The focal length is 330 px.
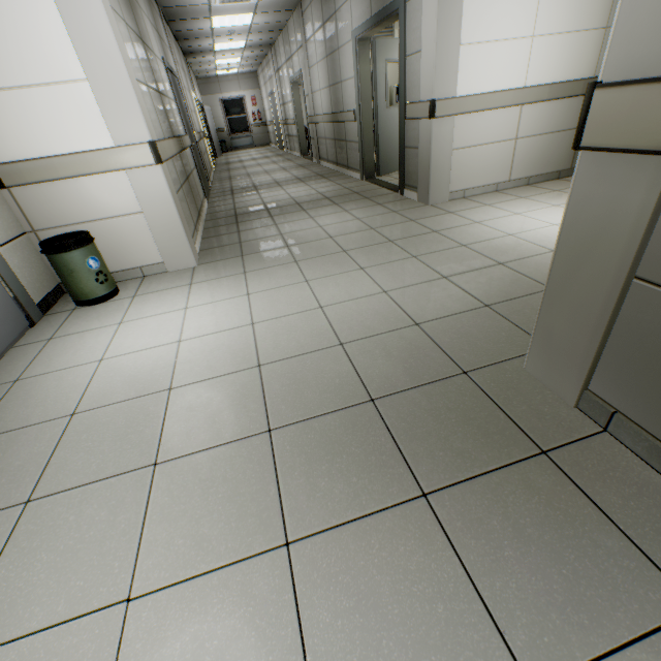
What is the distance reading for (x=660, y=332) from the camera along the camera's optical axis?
105 centimetres

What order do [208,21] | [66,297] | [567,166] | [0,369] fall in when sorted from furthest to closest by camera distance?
[208,21] → [567,166] → [66,297] → [0,369]

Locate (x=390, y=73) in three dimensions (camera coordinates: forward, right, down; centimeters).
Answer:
(824, 151, -640)

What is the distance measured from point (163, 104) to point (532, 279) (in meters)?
4.68

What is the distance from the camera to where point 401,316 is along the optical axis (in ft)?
7.15

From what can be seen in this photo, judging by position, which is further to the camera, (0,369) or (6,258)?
(6,258)

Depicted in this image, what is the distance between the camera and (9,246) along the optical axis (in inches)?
106

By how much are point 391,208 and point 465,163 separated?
1044 millimetres

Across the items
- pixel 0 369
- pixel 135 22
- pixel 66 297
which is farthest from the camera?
pixel 135 22

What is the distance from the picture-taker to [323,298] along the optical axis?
2.51 meters

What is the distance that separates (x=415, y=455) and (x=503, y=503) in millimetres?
326

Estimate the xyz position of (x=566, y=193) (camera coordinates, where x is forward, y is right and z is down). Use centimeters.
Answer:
(405, 290, -168)

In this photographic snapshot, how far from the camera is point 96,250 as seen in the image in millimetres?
2861

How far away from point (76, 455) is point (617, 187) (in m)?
2.36

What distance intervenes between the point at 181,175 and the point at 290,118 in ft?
30.4

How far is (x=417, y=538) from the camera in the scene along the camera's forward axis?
1.07 m

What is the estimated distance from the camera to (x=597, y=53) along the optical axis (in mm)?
3980

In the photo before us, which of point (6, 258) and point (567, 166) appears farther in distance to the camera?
point (567, 166)

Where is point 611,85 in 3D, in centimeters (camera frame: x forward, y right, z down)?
(97, 82, -72)

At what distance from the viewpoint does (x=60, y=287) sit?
126 inches

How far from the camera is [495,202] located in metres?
4.09

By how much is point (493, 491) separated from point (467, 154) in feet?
14.0

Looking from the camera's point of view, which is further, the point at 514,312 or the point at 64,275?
the point at 64,275
